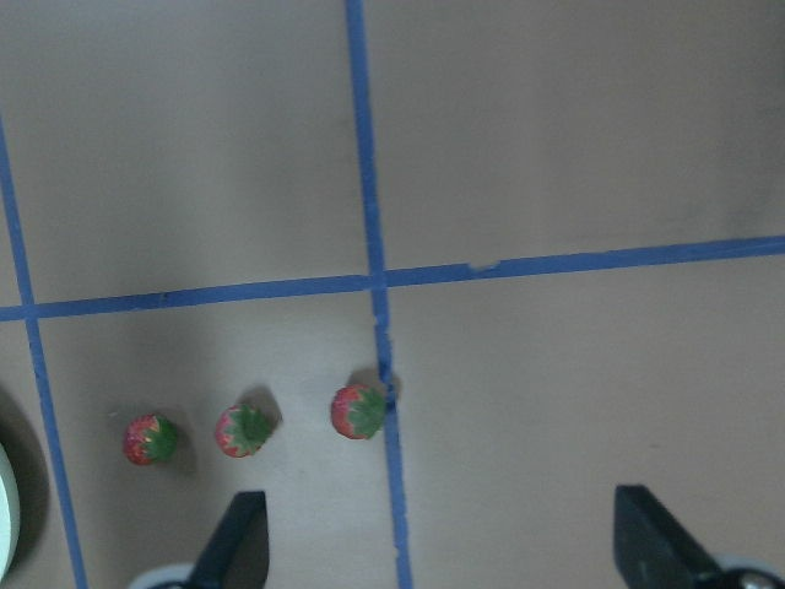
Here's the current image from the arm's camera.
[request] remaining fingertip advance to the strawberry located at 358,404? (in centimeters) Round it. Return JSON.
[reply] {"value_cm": 16}
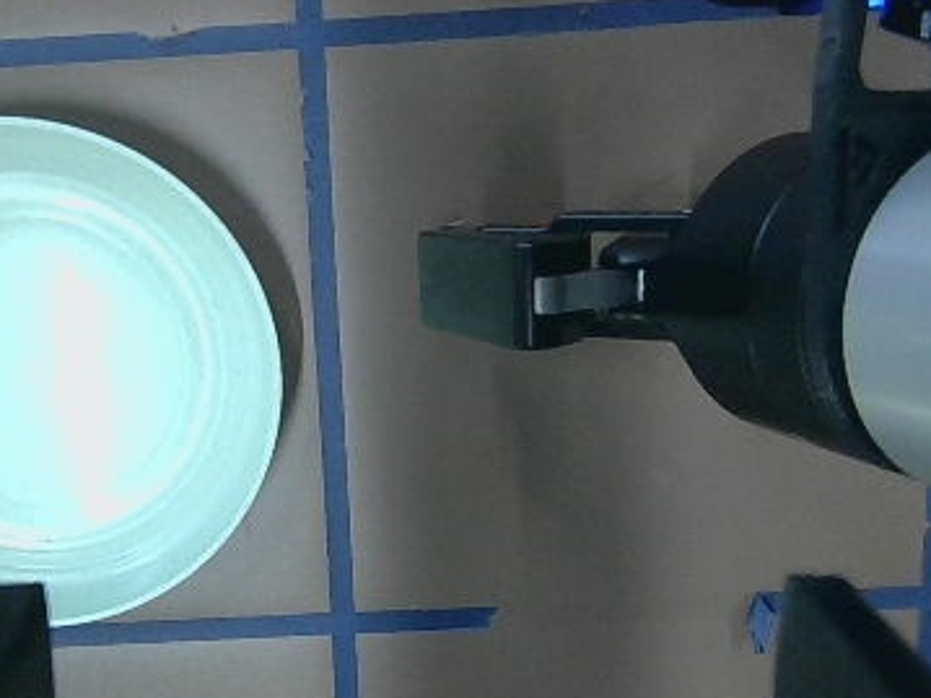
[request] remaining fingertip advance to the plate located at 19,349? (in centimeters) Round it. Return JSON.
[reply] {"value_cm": 30}
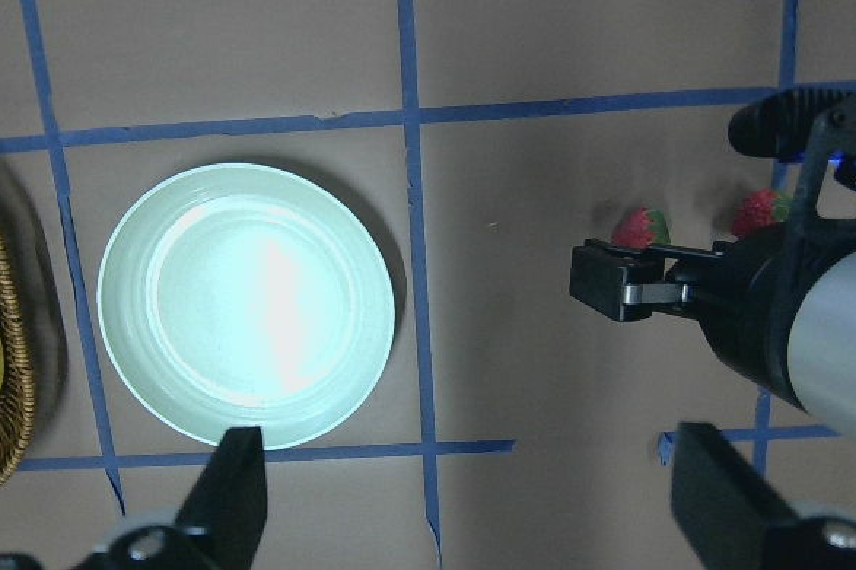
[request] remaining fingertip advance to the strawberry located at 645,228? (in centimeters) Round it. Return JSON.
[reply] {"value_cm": 28}
